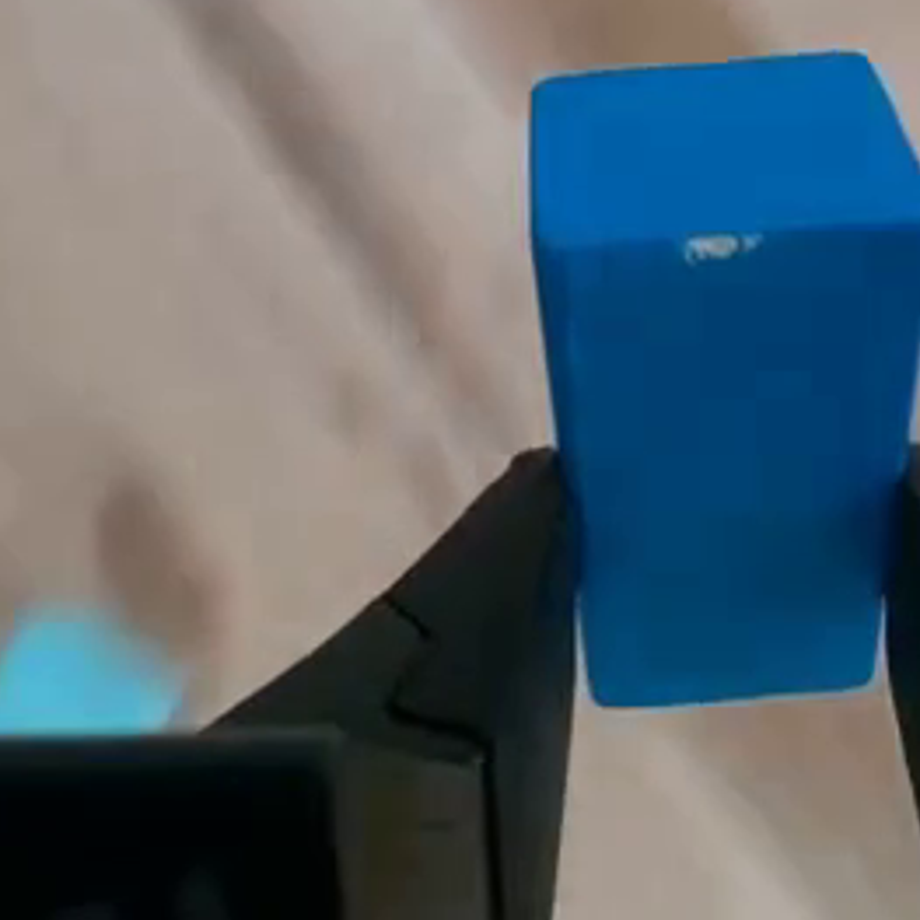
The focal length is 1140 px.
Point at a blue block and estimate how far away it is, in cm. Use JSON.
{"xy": [732, 190], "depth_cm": 8.3}
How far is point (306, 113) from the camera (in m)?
0.23
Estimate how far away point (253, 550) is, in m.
0.21
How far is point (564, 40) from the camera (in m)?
0.22
